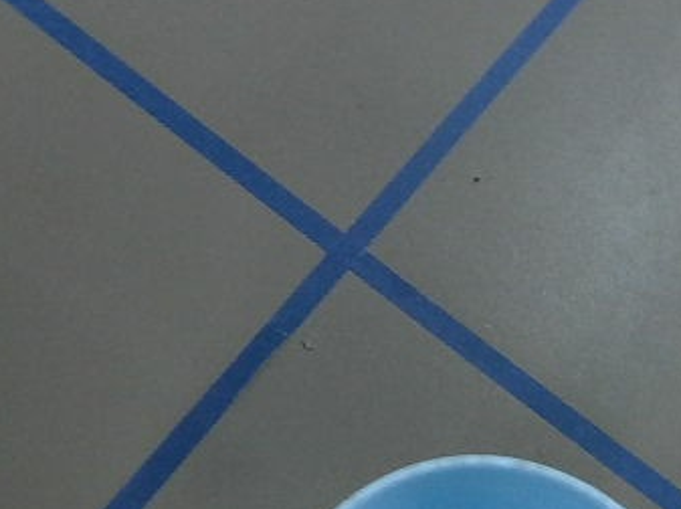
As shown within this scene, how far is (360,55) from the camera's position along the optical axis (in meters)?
0.378

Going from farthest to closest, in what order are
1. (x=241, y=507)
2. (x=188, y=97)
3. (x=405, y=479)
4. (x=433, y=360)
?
(x=188, y=97)
(x=433, y=360)
(x=241, y=507)
(x=405, y=479)

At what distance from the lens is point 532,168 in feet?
1.214

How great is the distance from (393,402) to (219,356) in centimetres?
6.4

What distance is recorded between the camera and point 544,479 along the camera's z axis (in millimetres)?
166

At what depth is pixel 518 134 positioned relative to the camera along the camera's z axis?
1.227ft

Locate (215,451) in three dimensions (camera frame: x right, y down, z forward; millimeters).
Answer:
(-43, 68, 322)

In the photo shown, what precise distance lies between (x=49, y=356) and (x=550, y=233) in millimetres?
191

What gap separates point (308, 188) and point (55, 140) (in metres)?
0.094

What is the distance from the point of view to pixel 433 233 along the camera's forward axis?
1.171 feet

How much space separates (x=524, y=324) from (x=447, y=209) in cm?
5.3

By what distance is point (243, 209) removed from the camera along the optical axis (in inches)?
13.86

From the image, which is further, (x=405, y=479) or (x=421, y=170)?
(x=421, y=170)

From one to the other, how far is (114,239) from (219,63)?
8.2cm

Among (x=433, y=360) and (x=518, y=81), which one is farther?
(x=518, y=81)

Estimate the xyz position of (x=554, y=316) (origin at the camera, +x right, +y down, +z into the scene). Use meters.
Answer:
(0.082, 0.024, 0.351)

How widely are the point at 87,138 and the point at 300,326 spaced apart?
10.6cm

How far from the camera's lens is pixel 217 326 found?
1.103 ft

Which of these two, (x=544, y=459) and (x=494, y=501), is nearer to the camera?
(x=494, y=501)

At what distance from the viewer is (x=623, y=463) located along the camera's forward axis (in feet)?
1.099

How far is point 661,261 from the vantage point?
362mm

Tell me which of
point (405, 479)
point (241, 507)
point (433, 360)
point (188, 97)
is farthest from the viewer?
point (188, 97)

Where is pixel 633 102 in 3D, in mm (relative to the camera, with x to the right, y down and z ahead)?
(122, -64, 385)
